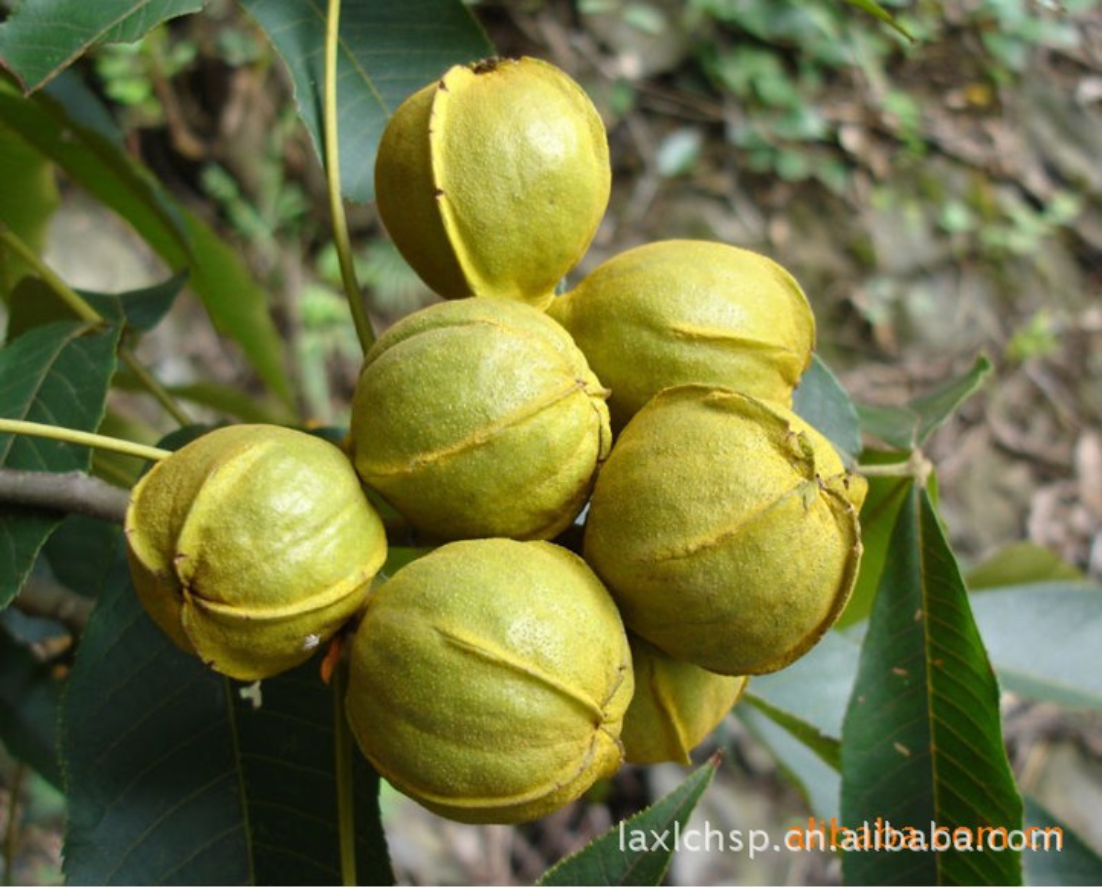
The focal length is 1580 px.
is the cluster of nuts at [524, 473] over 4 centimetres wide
Yes
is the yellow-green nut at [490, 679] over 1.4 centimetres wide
Yes
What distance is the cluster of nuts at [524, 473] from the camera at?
20.0 centimetres
